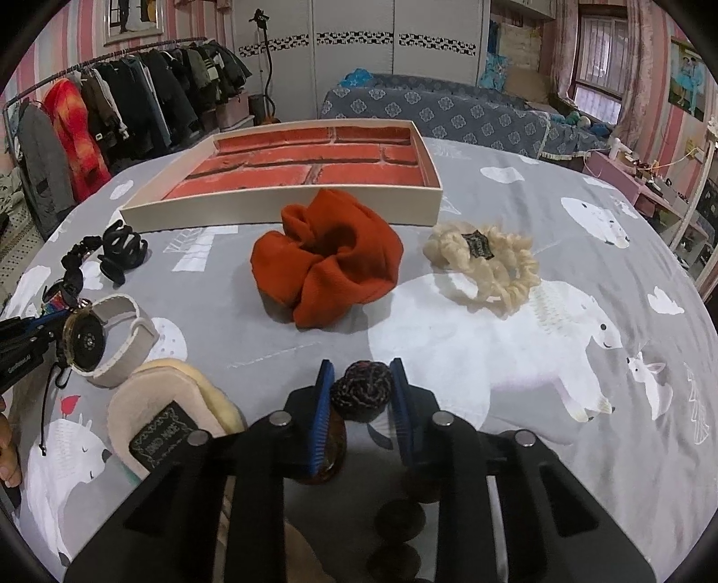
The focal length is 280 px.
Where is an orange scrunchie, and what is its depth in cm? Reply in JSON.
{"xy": [337, 258], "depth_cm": 13.1}
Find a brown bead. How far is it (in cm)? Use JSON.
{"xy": [400, 521], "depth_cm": 7.5}
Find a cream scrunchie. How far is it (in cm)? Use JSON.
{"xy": [447, 247], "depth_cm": 15.5}
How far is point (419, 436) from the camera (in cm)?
6.8
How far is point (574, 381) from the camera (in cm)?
11.8
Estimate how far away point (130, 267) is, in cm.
19.1
